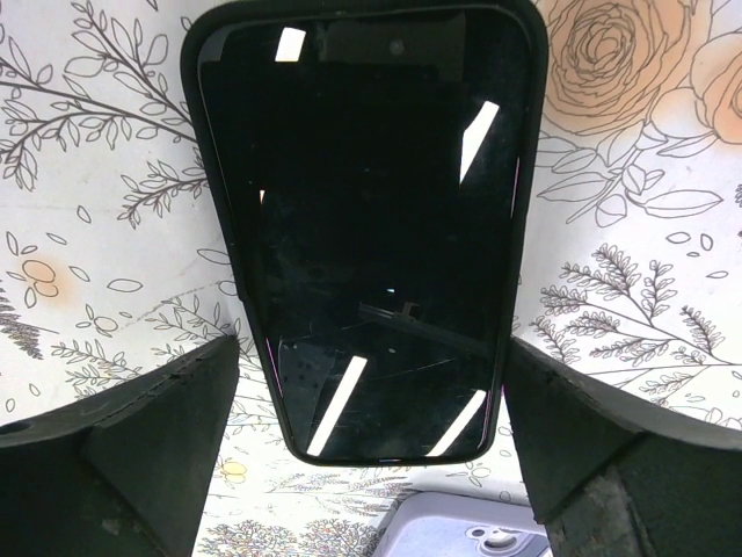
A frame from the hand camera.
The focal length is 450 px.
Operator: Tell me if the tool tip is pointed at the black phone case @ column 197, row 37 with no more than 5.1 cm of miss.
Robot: no
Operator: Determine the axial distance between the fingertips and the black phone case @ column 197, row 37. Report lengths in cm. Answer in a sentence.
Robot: The black phone case @ column 197, row 37 is 1.2 cm ahead.
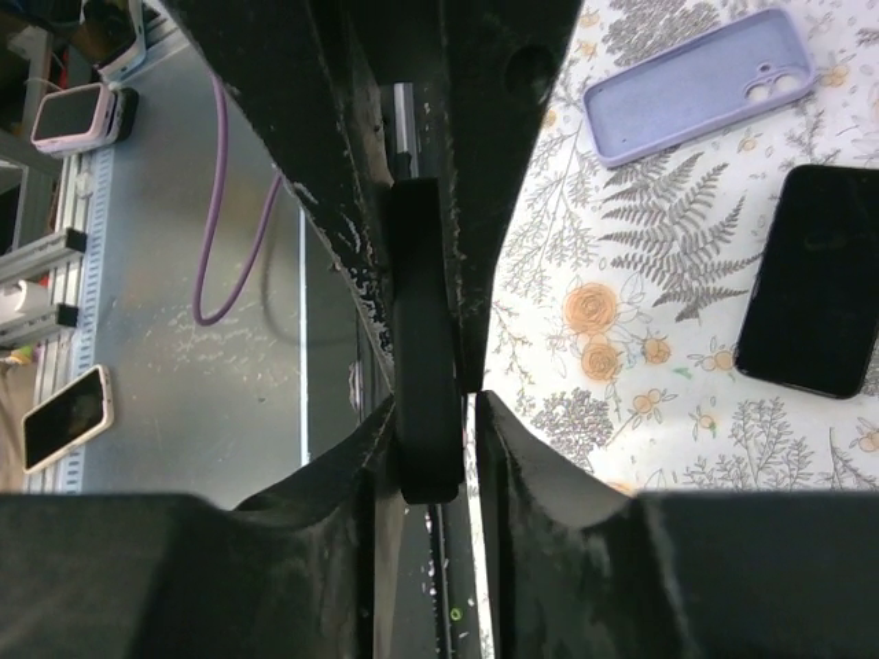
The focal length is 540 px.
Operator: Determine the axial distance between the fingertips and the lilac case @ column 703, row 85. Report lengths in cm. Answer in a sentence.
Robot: The lilac case @ column 703, row 85 is 31.7 cm ahead.
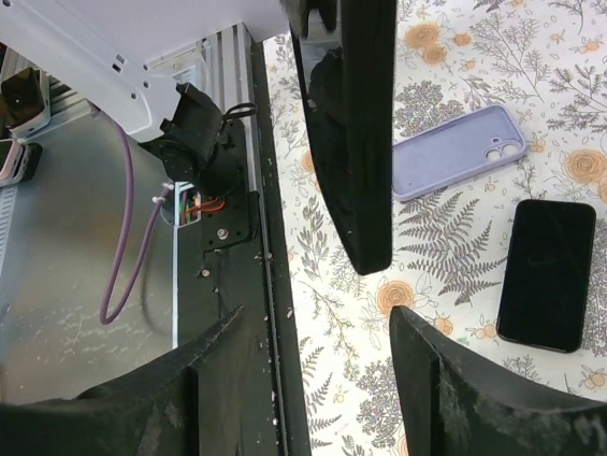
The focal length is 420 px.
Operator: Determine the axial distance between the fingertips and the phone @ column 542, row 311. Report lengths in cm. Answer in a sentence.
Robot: The phone @ column 542, row 311 is 13.3 cm ahead.
